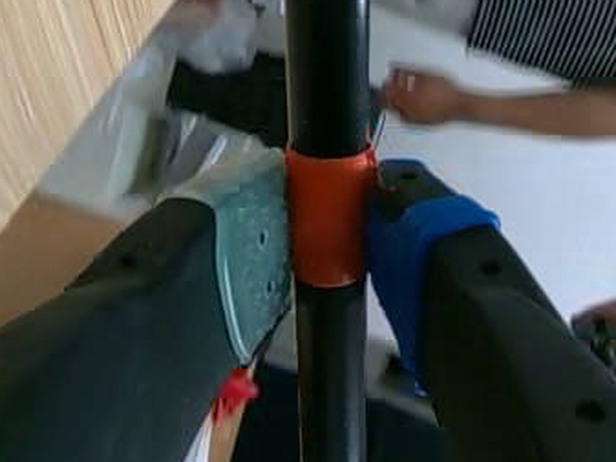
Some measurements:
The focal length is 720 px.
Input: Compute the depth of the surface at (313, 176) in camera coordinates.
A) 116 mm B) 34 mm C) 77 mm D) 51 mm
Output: A
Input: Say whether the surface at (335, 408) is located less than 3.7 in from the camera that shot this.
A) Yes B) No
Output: B
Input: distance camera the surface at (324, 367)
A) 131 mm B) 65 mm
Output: A
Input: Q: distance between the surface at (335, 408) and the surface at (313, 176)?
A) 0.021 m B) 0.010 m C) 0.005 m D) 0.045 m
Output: D
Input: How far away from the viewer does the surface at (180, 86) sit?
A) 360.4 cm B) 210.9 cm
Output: B
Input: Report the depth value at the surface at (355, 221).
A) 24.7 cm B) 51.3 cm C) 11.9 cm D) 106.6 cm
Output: C
